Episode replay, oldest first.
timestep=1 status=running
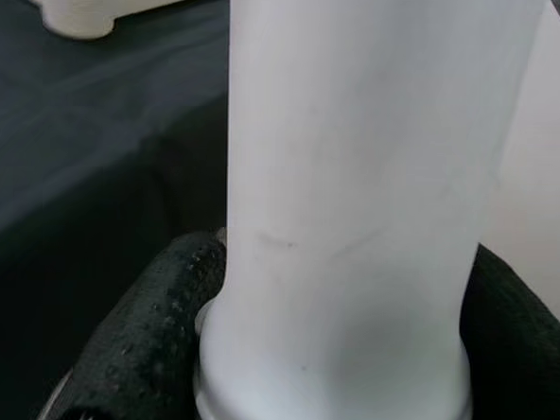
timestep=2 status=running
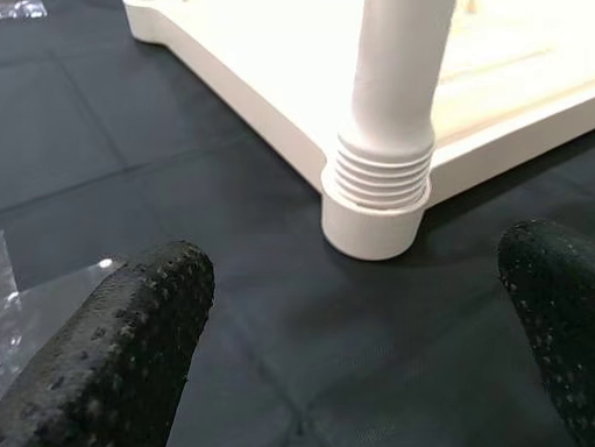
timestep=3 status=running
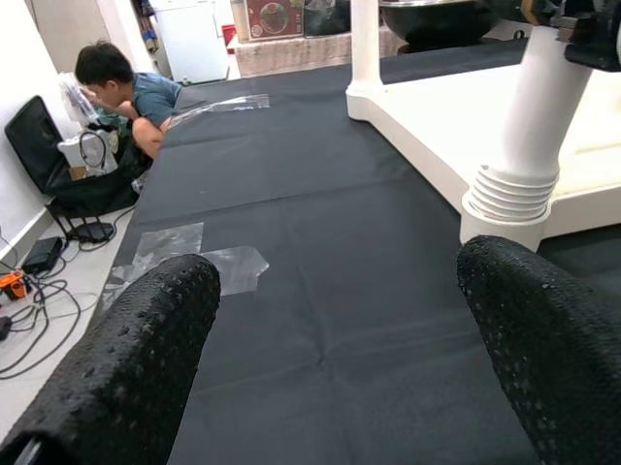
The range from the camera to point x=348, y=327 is 22.7 cm.
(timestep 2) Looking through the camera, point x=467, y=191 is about 26.3 cm away.
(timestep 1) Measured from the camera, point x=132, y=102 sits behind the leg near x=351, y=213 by 29.1 cm.
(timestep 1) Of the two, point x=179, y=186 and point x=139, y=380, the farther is point x=179, y=186.
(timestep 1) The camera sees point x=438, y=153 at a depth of 5.5 cm.
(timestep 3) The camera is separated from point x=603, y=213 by 26.9 cm.
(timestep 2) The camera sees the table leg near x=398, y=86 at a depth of 17.8 cm.
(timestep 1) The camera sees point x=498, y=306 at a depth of 6.4 cm.
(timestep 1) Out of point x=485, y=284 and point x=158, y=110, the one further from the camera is point x=158, y=110.
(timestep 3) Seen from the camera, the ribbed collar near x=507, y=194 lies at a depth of 24.4 cm.
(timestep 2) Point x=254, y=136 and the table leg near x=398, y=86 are 14.3 cm apart.
